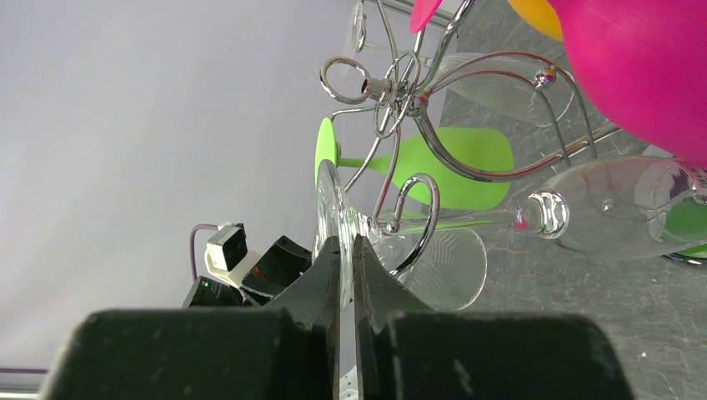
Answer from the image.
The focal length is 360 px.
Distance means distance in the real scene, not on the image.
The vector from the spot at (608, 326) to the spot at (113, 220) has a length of 0.874 m.
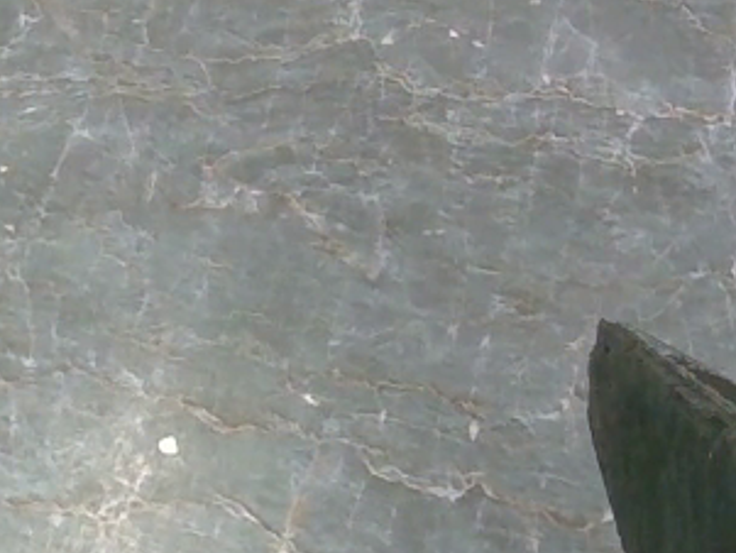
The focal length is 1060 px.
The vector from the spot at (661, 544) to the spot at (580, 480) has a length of 0.252 m.
